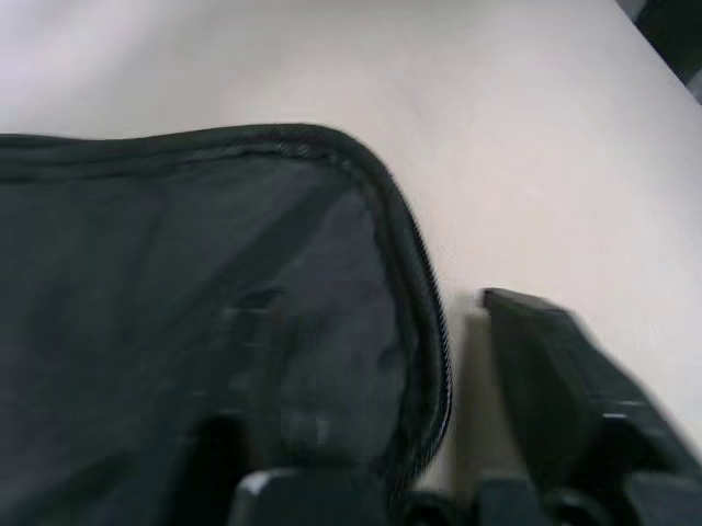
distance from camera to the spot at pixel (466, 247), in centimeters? 11.1 centimeters from the camera.
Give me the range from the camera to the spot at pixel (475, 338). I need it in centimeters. 10.2 centimeters from the camera.
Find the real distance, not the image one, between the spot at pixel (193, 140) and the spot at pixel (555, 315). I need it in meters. 0.114 meters or so.
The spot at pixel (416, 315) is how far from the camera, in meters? Close to 0.105 meters.
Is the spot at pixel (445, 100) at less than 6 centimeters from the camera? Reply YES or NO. NO.
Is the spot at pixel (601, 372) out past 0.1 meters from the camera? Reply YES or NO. NO.
